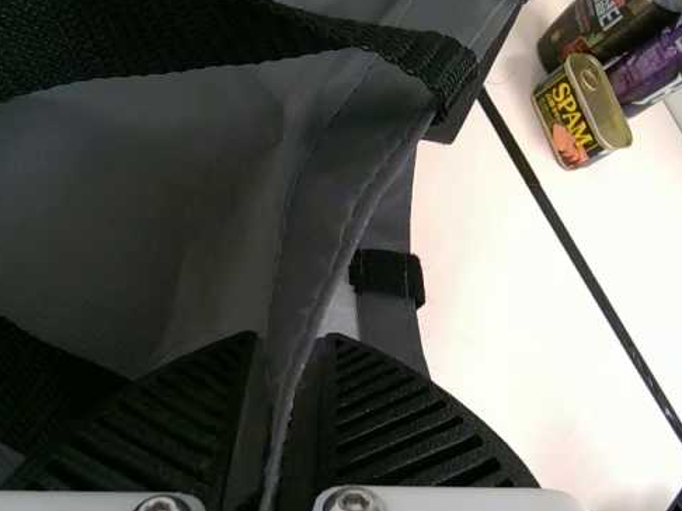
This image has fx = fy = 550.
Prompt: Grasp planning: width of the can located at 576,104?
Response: 65mm.

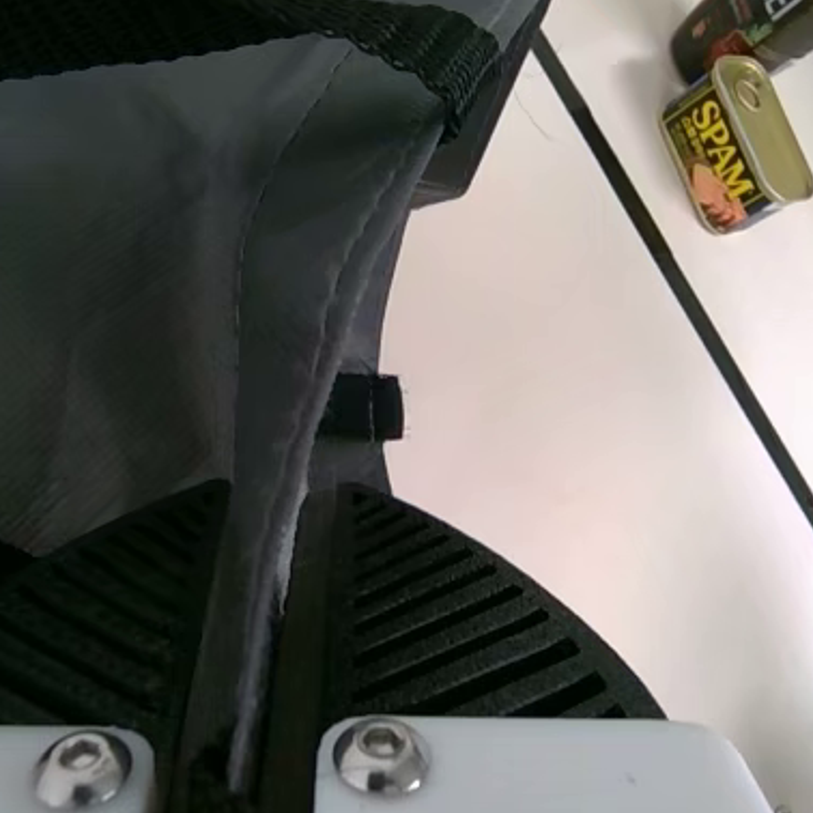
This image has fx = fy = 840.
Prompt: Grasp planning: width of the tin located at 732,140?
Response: 65mm.

